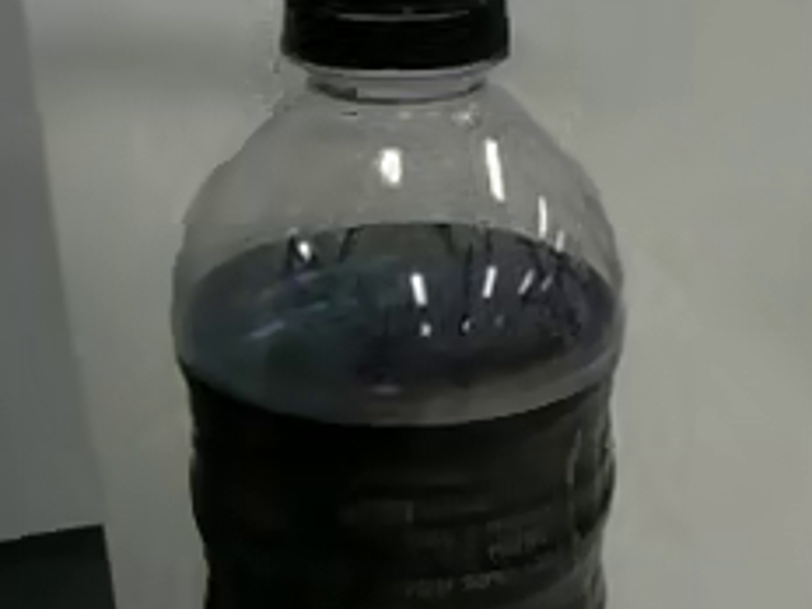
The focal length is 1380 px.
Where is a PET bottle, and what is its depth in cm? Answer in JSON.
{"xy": [404, 477], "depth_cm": 18.6}
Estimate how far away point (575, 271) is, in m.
0.194
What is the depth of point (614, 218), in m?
0.562
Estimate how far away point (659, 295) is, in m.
0.499
